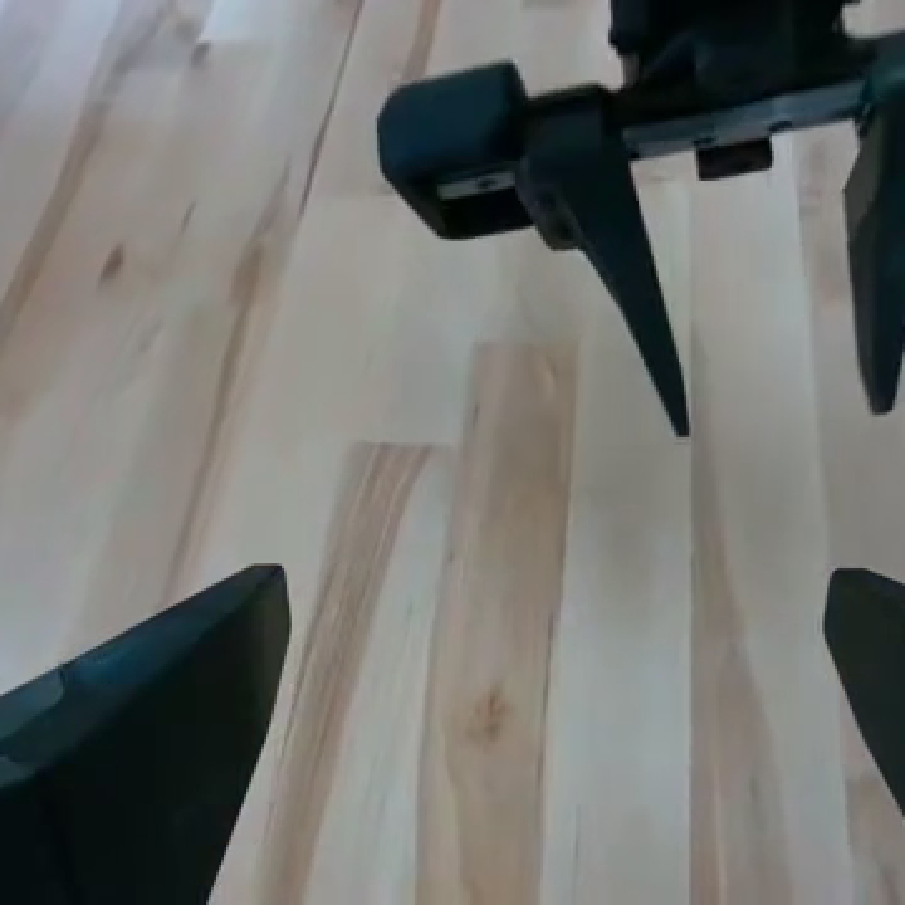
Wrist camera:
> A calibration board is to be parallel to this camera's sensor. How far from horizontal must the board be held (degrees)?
About 29 degrees
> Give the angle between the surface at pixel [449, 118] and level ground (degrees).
About 25 degrees
